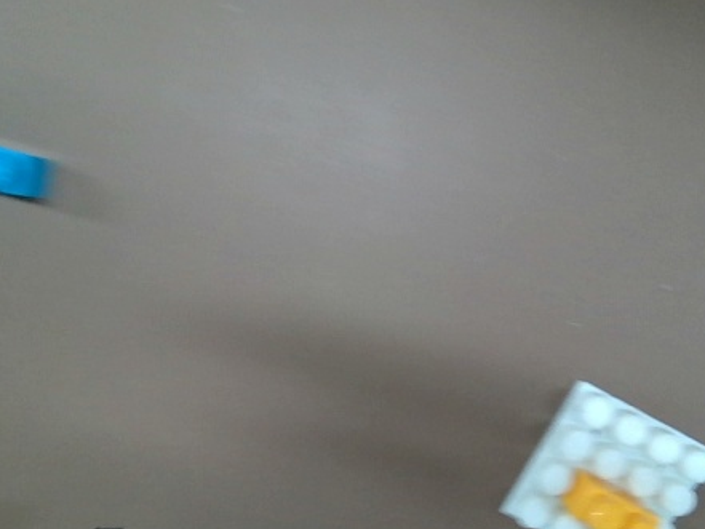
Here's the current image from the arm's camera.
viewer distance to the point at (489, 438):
50.4cm
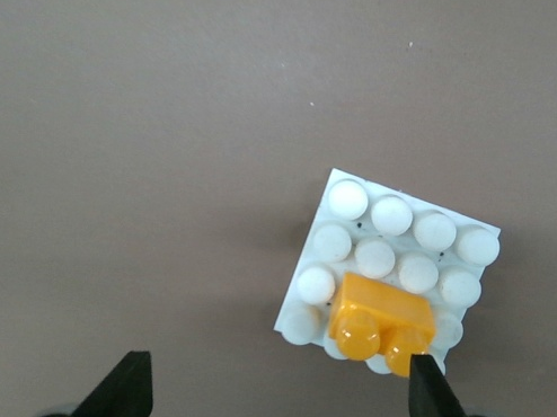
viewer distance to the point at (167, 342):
34.3cm
